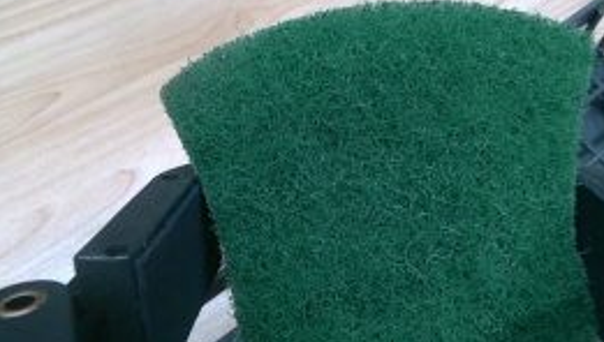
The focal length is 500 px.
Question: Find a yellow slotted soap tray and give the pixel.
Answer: I can't spot any yellow slotted soap tray.

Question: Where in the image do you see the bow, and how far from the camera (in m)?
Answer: The camera can't see the bow from here.

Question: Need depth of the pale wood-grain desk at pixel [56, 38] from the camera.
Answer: Around 0.283 metres

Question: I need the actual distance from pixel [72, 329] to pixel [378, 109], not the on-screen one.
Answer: Around 0.049 metres

